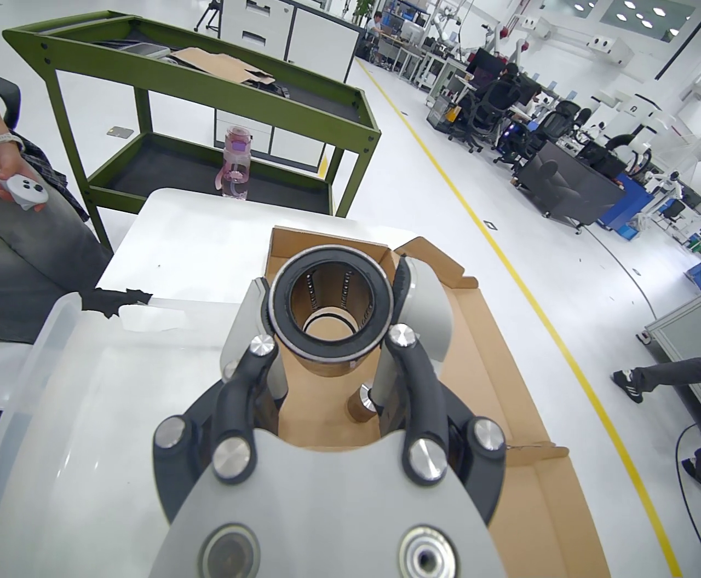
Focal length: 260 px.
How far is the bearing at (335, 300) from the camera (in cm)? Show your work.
Real span ≈ 5.0 cm
Edge pixels: (286, 347), (377, 263)
Span in the image = sqrt((377 - 286)^2 + (347 - 263)^2) = 124 px
Distance from the camera = focal length * real span / span in the image = 260 * 5.0 / 124 = 10.5 cm
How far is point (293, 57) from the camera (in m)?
1.430
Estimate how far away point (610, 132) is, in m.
2.693
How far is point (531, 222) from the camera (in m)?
2.721
